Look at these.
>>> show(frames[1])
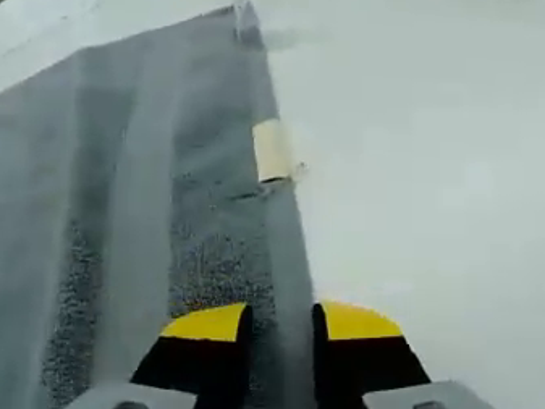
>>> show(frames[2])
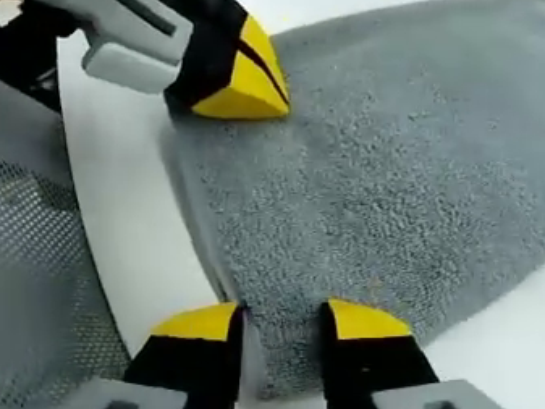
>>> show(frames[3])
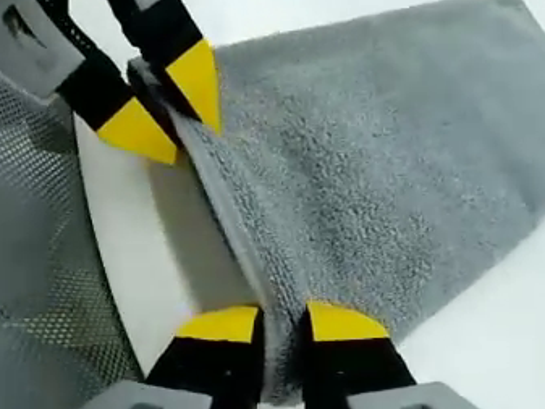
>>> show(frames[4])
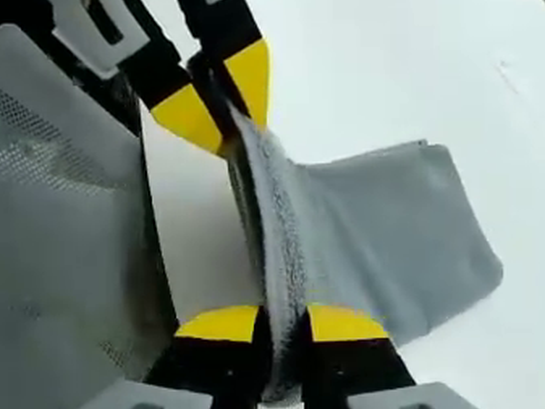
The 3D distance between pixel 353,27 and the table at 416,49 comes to 11 centimetres.
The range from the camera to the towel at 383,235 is 32 centimetres.
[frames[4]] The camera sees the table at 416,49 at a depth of 46 centimetres.
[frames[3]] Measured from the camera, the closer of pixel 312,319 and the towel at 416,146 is pixel 312,319.
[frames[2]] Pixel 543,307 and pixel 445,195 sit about 8 centimetres from each other.
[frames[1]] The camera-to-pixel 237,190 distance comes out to 17 centimetres.
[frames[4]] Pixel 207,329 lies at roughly 9 centimetres from the camera.
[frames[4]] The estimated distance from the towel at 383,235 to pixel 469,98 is 28 centimetres.
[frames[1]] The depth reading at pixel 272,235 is 15 centimetres.
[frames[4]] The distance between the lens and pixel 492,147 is 39 centimetres.
